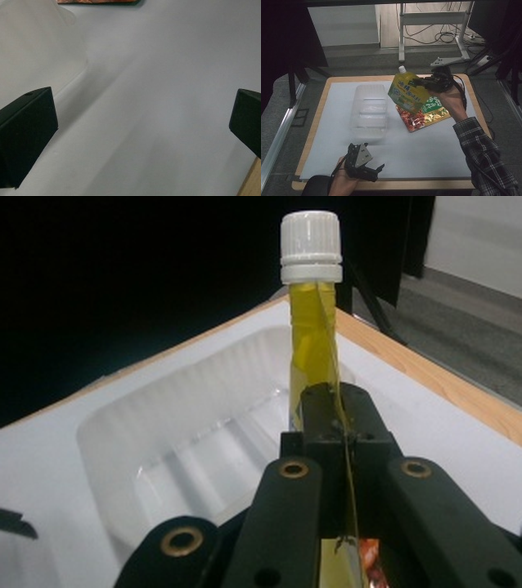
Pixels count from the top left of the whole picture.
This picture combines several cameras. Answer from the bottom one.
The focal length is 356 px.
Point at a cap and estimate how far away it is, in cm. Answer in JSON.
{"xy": [309, 247], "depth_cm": 10.8}
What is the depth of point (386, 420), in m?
0.404
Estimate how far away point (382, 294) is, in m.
1.521
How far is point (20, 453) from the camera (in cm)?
42.3
